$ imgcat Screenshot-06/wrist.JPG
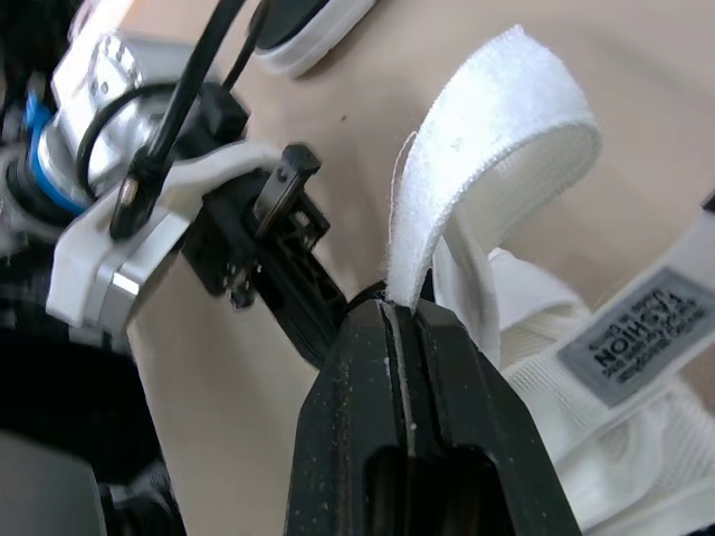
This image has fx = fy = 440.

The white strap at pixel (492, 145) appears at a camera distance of 7 cm.
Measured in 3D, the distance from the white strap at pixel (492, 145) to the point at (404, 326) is 3 cm.
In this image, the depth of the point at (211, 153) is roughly 19 cm.
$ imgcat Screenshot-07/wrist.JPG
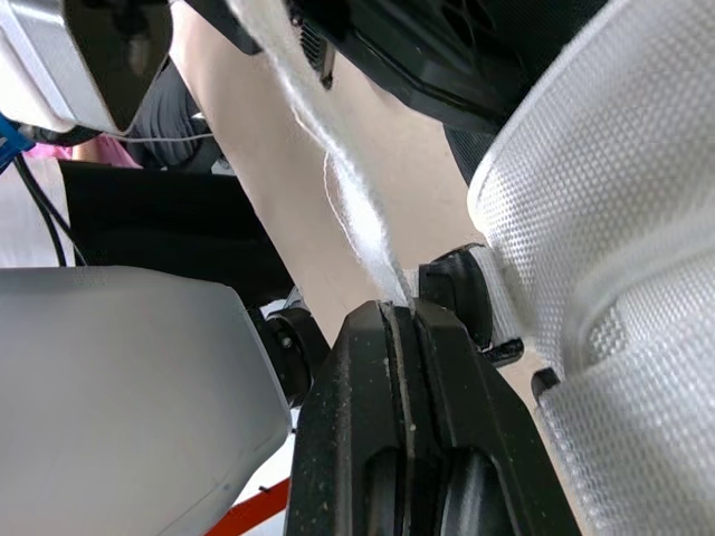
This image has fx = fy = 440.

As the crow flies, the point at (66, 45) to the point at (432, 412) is 10 cm.
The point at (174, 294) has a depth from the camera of 27 cm.
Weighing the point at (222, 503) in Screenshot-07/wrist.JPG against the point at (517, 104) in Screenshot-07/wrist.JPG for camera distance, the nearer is the point at (517, 104) in Screenshot-07/wrist.JPG.
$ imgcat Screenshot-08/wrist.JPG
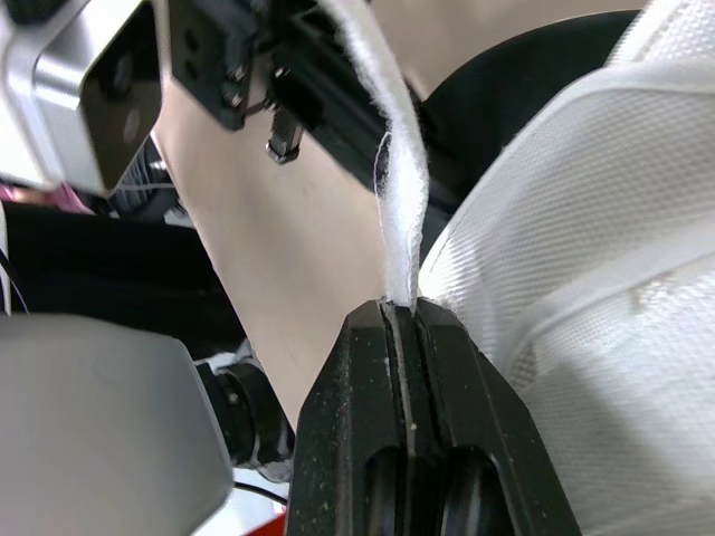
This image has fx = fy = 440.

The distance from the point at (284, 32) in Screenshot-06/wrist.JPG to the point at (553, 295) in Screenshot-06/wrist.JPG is 25 cm.
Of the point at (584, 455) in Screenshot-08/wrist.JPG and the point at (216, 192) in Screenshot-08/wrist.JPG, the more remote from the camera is the point at (216, 192) in Screenshot-08/wrist.JPG.
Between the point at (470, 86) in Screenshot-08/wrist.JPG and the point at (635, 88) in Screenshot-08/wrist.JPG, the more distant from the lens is the point at (470, 86) in Screenshot-08/wrist.JPG.
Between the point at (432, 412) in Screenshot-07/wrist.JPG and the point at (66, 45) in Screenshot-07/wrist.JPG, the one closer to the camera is the point at (432, 412) in Screenshot-07/wrist.JPG.
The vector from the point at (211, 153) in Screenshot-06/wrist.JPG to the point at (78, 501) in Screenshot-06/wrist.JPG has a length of 25 cm.
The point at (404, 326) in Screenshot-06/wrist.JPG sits 8 cm from the camera.
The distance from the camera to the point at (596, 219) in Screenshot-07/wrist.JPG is 8 cm.
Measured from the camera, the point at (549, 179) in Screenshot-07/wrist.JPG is 9 cm away.
